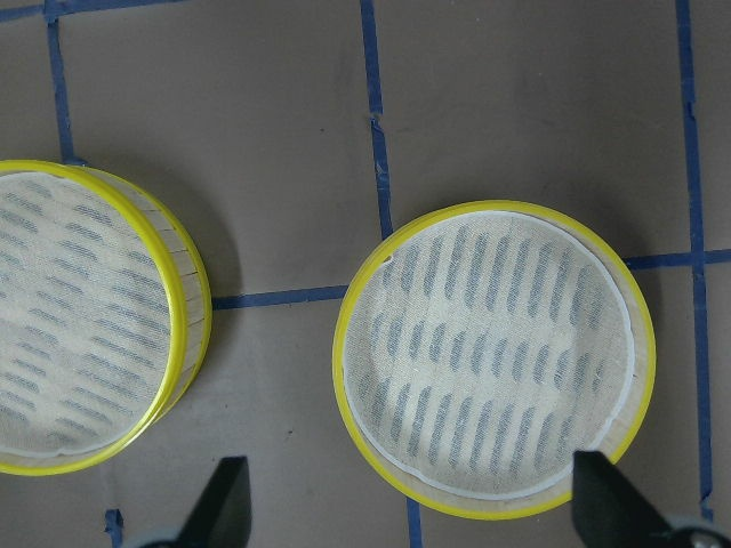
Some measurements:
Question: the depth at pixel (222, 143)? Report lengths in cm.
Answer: 41.1

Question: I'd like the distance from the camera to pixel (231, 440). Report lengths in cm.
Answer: 43.0

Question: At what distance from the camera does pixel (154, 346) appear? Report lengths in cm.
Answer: 39.8

